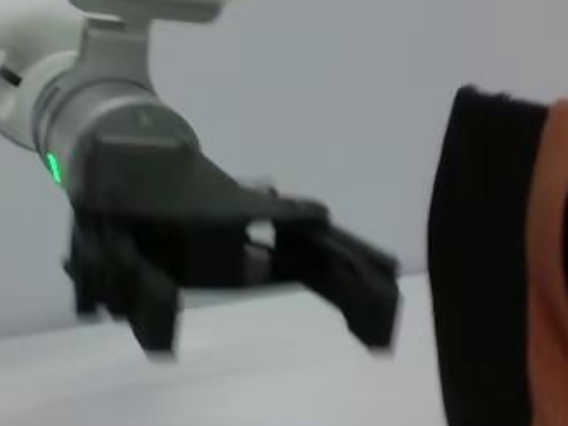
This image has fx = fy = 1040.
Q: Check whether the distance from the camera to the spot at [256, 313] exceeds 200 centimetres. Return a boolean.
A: False
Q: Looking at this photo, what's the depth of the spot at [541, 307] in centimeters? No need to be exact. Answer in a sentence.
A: The spot at [541, 307] is at a depth of 27 centimetres.
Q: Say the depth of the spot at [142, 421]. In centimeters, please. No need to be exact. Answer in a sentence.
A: The spot at [142, 421] is at a depth of 63 centimetres.
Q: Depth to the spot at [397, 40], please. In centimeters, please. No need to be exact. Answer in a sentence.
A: The image puts the spot at [397, 40] at a depth of 90 centimetres.
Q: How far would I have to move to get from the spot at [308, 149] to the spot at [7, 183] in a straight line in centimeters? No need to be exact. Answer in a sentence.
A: The distance from the spot at [308, 149] to the spot at [7, 183] is 25 centimetres.
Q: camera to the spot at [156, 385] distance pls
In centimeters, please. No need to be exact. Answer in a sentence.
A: The camera sees the spot at [156, 385] at a depth of 70 centimetres.
